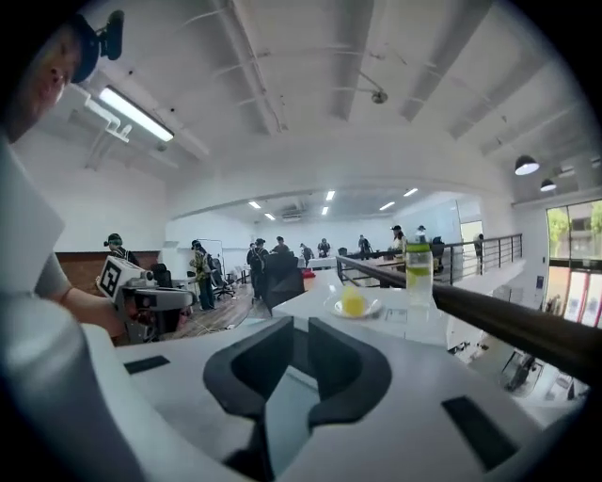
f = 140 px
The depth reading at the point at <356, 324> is 0.28 m.
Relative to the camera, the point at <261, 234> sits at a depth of 5.79 m.
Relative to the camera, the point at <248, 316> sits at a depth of 2.48 m.
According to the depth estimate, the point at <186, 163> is 2.35 m from the camera.
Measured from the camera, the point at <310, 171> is 2.23 m away.
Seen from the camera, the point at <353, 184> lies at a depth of 2.20 m.
